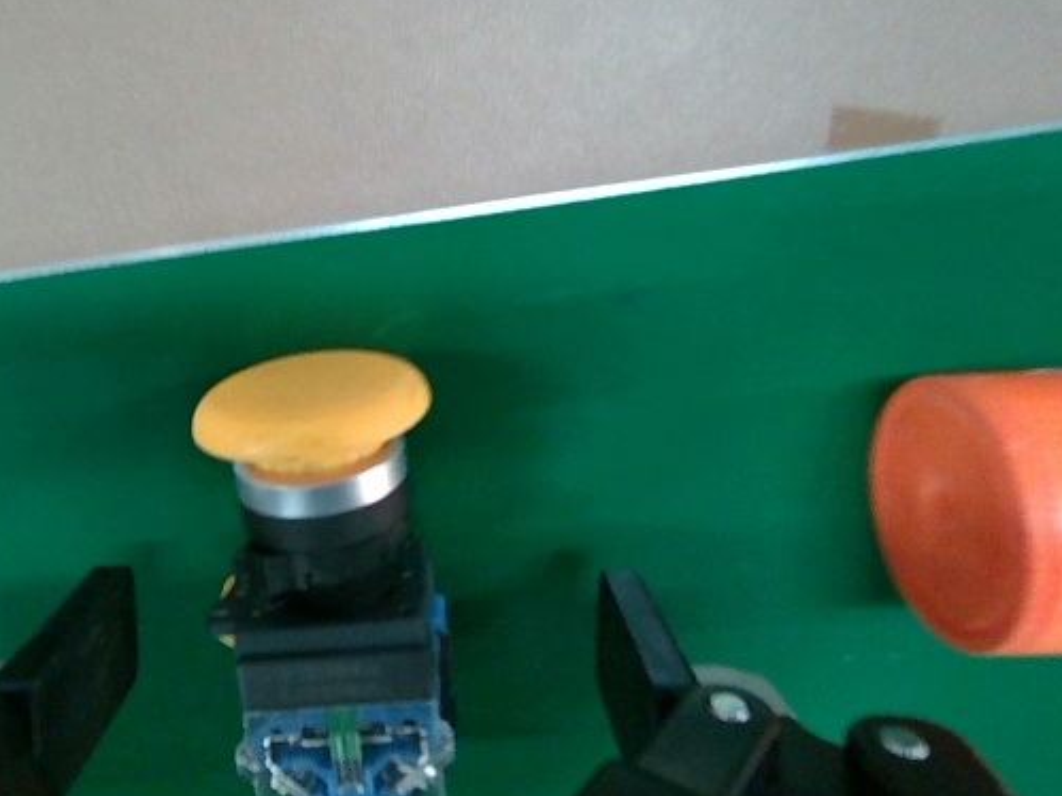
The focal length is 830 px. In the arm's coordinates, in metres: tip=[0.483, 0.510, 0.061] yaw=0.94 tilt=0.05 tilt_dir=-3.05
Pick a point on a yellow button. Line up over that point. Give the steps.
Yellow button: at (311, 528)
Going straight down, the gripper lands at: (374, 596)
Gap right in the image ≈ -0.008 m
Gap up in the image ≈ 0.023 m
Image right, in the arm's axes = (cos(yaw), sin(yaw)) = (cos(0.94), sin(0.94)) = (0.590, 0.808)
Image up, in the arm's axes = (-sin(yaw), cos(yaw)) = (-0.808, 0.590)
Move = gap right * image right + gap up * image up = -0.008 * (0.590, 0.808) + 0.023 * (-0.808, 0.590) = (-0.023, 0.007) m
Target = tip + move = (0.483, 0.510) + (-0.023, 0.007) = (0.460, 0.517) m
Length of the move = sqrt((-0.023)^2 + 0.007^2) = 0.024 m
Lined up already (within 0.02 m)? 0.024 >= 0.02, so no
